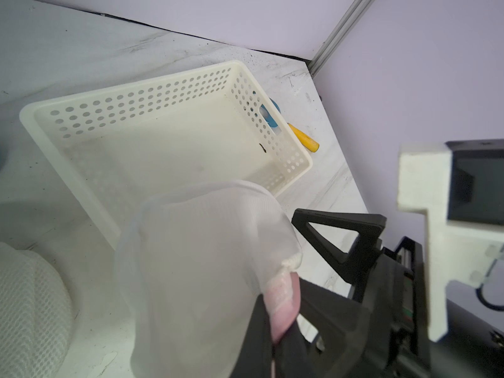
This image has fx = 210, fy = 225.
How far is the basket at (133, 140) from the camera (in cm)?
31.5
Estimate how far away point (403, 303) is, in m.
0.117
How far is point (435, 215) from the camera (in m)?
0.097
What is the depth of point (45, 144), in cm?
22.9
